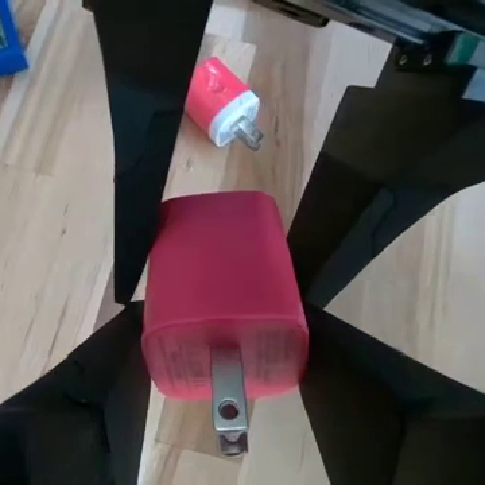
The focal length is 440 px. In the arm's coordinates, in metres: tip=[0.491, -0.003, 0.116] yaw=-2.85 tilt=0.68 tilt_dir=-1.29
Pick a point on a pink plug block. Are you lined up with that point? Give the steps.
Pink plug block: pixel (222, 291)
Where the gripper would land if lowered vertically: (230, 316)
Gap right in the picture ≈ -0.004 m
Gap up in the picture ≈ 0.001 m
Picture right, in the arm's axes = (cos(yaw), sin(yaw)) = (cos(-2.85), sin(-2.85)) = (-0.958, -0.287)
Picture up, in the arm's axes = (-sin(yaw), cos(yaw)) = (0.287, -0.958)
Move = gap right · picture right + gap up · picture up = -0.004 · (-0.958, -0.287) + 0.001 · (0.287, -0.958) = (0.004, 0.000) m
New position = tip + move = (0.491, -0.003) + (0.004, 0.000) = (0.495, -0.003) m
Length of the move = √(0.004² + 0.000²) = 0.004 m
Lined up (within 0.02 m)? 0.004 < 0.02, so yes
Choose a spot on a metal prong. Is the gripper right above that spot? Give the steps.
Metal prong: pixel (228, 379)
Where the gripper would land if lowered vertically: (230, 316)
Gap right in the picture ≈ -0.003 m
Gap up in the picture ≈ -0.015 m
Picture right, in the arm's axes = (cos(yaw), sin(yaw)) = (cos(-2.85), sin(-2.85)) = (-0.958, -0.287)
Picture up, in the arm's axes = (-sin(yaw), cos(yaw)) = (0.287, -0.958)
Move = gap right · picture right + gap up · picture up = -0.003 · (-0.958, -0.287) + (-0.015) · (0.287, -0.958) = (-0.001, 0.015) m
New position = tip + move = (0.491, -0.003) + (-0.001, 0.015) = (0.490, 0.012) m
Length of the move = √((-0.001)² + 0.015²) = 0.015 m
Lined up (within 0.02 m)? 0.015 < 0.02, so yes
